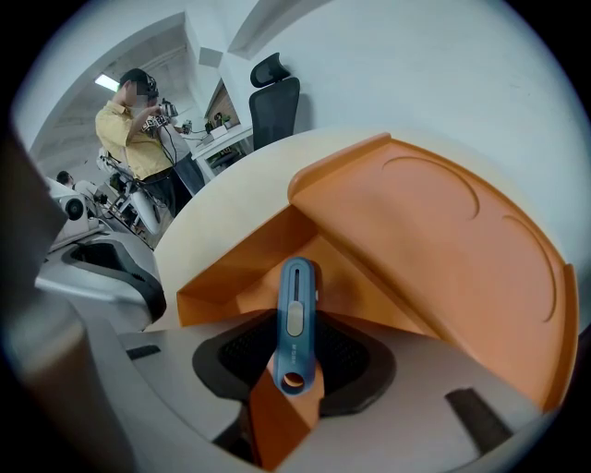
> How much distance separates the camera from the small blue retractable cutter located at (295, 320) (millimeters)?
98 mm
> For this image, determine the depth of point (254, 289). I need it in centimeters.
14.1 cm
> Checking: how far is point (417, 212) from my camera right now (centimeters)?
7.1 cm
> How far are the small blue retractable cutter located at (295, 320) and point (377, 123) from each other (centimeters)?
76.5 cm
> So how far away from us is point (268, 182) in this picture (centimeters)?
27.4 cm
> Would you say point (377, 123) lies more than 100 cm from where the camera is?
no
